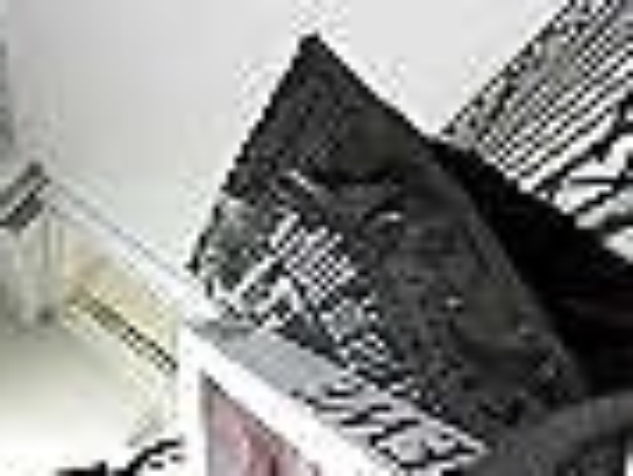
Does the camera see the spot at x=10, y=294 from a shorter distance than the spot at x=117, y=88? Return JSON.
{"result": false}
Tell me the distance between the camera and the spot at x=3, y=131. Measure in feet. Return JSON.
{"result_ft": 5.1}
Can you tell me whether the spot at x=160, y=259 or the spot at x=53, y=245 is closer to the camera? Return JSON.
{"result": "spot at x=160, y=259"}
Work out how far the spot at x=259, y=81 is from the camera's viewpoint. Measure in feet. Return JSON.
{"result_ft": 3.1}
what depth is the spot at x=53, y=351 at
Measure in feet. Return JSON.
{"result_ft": 8.7}
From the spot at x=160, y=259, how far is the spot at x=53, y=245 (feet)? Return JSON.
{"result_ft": 2.3}
